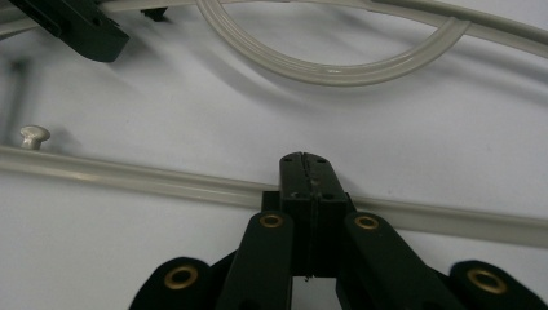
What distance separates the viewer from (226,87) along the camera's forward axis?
5.43 inches

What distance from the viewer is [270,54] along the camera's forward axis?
0.441 feet

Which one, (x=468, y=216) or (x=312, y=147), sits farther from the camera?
(x=312, y=147)

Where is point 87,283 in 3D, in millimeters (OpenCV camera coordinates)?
(-70, 48, 104)

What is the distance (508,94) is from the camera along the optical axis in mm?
137

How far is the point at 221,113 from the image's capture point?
5.22 inches

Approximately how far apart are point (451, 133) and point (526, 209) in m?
0.04

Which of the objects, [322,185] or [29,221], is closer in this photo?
[322,185]

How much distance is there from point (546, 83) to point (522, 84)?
12mm

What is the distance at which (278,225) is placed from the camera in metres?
0.07

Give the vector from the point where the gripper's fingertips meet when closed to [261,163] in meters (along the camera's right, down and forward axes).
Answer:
(-0.014, -0.003, 0.011)

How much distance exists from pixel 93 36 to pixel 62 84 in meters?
0.04

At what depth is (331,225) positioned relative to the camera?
73mm

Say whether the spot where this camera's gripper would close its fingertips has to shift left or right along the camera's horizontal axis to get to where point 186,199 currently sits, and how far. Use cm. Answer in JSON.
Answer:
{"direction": "left", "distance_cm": 4.4}

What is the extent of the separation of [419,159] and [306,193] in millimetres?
75

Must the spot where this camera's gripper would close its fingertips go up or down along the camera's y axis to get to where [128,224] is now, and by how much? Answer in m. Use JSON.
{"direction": "down", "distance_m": 0.021}

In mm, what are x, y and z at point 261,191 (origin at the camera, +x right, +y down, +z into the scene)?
(-4, 12, 94)

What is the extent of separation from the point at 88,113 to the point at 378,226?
0.14 meters

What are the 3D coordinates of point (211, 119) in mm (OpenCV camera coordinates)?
(-29, -16, 131)

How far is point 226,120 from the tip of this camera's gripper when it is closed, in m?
0.04

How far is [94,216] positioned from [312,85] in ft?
0.36

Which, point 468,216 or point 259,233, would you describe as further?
point 468,216

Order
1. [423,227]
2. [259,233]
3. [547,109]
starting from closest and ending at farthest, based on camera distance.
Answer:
1. [259,233]
2. [423,227]
3. [547,109]

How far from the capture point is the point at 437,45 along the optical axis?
129 millimetres

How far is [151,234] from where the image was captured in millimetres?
110

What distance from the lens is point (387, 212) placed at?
0.308 ft

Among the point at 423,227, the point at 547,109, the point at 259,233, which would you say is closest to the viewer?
the point at 259,233
